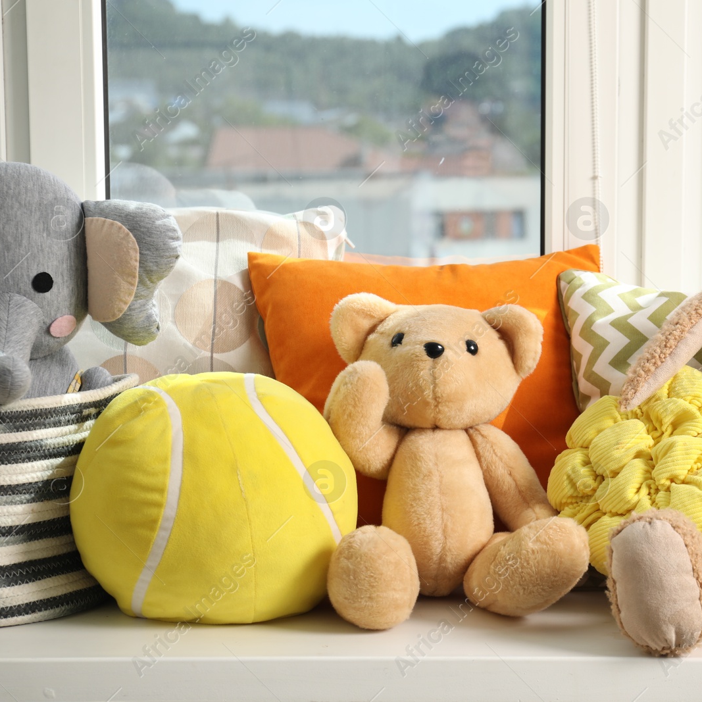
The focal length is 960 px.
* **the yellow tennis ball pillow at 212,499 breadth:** 274 mm.
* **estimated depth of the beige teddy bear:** 1019 mm.
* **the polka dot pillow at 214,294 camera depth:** 1252 mm.
